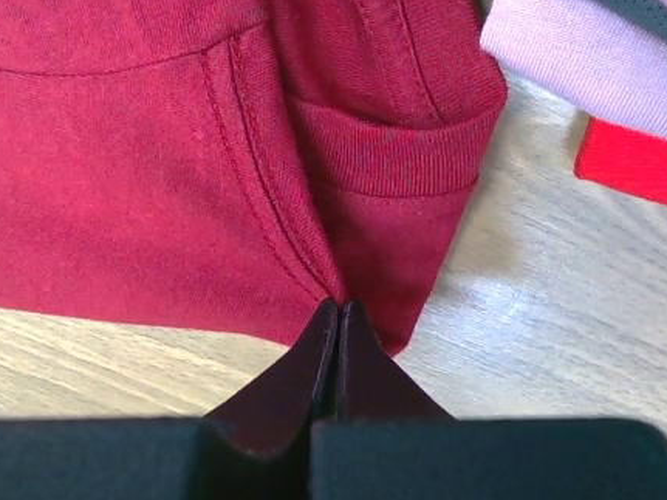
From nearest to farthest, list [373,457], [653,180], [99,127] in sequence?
[373,457] → [653,180] → [99,127]

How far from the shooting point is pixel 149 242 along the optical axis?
16.8cm

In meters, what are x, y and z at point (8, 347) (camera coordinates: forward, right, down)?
(0.200, -0.104, 0.031)

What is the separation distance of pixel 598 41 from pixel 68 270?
0.15m

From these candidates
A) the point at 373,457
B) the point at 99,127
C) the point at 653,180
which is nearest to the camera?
the point at 373,457

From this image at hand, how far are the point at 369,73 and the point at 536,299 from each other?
0.244 ft

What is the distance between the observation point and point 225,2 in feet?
0.46

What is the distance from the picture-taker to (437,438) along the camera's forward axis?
0.110 ft

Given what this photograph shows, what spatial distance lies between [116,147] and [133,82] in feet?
0.06

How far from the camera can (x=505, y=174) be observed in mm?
150

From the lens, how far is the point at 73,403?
8.05 inches

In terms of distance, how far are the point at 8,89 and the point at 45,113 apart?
11 millimetres

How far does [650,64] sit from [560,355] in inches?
3.40

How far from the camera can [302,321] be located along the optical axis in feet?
0.55

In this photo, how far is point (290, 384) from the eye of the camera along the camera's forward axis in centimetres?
9.4

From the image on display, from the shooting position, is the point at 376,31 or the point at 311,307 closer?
the point at 376,31

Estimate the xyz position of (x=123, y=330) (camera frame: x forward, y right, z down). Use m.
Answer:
(0.189, -0.064, 0.024)

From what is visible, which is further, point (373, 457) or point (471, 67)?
point (471, 67)

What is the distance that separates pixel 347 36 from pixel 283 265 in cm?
6.0

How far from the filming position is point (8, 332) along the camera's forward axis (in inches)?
7.77

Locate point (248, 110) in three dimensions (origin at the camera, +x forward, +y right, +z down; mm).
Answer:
(147, -20, -34)

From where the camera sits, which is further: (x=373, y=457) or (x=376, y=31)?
(x=376, y=31)

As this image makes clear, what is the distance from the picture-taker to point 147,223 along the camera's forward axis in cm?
16.5
